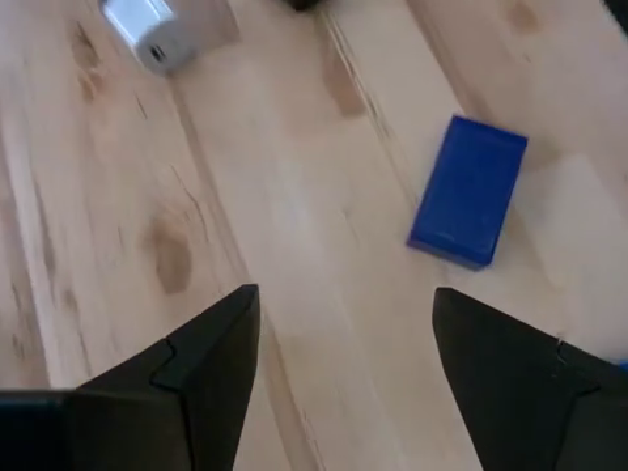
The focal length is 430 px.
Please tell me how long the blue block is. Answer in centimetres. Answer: I'd guess 6.2 centimetres.
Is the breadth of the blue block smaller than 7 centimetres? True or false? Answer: true
